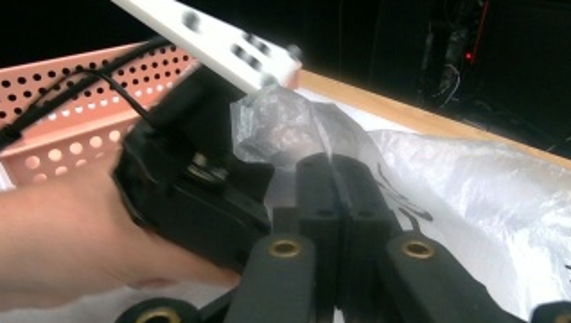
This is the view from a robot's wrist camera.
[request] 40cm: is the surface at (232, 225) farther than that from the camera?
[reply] no
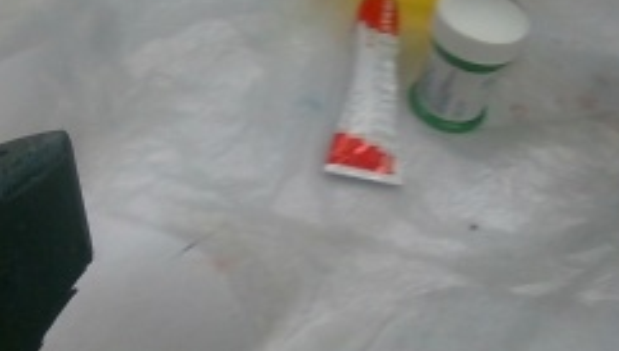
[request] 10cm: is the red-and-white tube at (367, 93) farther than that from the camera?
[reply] yes
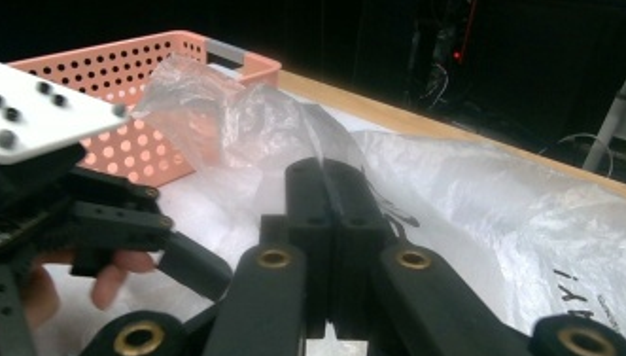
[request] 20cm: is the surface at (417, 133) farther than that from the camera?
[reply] yes
